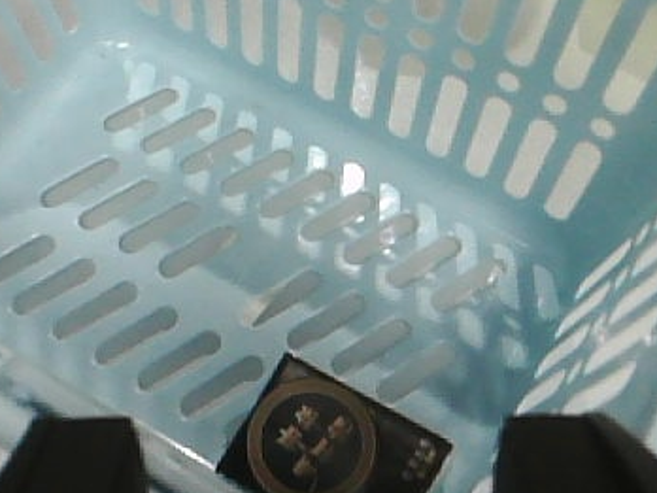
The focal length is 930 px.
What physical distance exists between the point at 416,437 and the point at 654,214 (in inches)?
4.62

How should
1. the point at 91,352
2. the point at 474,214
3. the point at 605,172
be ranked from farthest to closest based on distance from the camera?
1. the point at 474,214
2. the point at 91,352
3. the point at 605,172

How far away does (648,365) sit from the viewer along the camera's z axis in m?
0.222

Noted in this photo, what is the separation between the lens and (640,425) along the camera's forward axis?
20.5cm

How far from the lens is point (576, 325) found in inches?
13.63

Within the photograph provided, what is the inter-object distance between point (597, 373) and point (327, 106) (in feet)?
0.644

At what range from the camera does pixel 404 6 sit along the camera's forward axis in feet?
1.127

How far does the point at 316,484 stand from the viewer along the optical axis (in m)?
0.342

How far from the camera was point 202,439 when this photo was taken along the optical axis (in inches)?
14.66

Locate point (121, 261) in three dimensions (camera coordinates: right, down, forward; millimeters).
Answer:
(-91, 7, 404)

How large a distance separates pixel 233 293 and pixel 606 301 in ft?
0.518

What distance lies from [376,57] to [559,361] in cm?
13.9

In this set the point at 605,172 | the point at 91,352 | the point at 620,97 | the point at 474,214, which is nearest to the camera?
the point at 620,97

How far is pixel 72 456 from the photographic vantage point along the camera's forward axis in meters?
0.103

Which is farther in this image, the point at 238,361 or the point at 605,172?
the point at 238,361

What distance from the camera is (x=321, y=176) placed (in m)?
0.426

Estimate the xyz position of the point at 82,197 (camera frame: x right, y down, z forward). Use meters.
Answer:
(-0.111, -0.022, 0.417)

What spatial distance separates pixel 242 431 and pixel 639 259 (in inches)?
6.07

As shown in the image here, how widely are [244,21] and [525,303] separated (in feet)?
0.564

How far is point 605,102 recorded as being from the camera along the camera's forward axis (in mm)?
328

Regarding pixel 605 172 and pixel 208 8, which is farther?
pixel 208 8

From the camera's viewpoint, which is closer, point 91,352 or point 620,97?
point 620,97

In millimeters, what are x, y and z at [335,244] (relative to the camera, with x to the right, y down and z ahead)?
(3, -1, 411)
